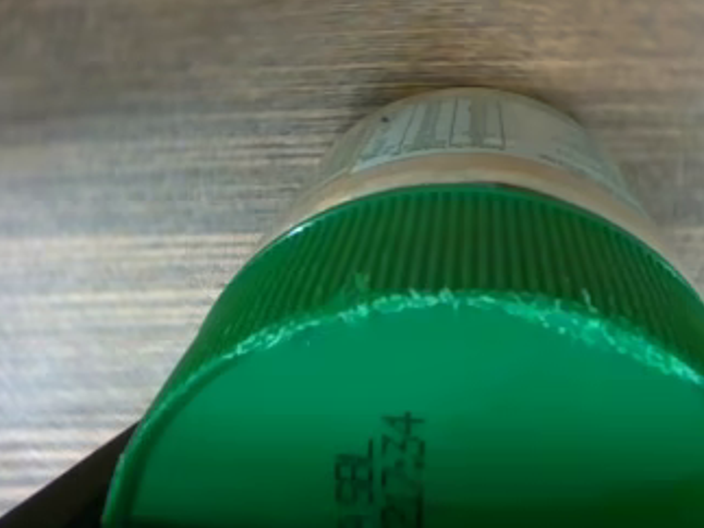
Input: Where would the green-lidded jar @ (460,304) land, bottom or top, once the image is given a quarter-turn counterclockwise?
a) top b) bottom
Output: a) top
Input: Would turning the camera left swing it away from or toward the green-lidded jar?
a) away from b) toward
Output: a) away from
